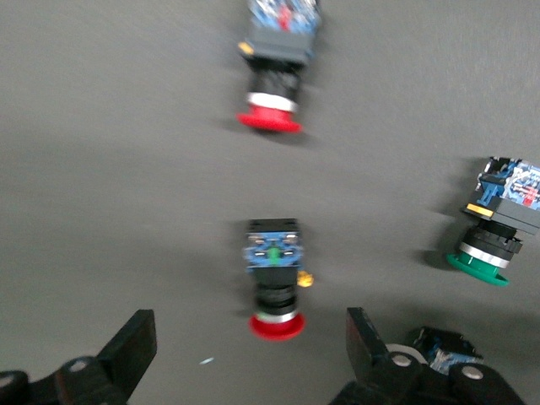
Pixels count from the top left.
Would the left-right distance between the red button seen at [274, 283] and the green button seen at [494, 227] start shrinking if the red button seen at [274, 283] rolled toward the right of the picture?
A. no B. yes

B

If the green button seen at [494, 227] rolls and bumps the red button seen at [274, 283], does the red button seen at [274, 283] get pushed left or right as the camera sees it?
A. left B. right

A

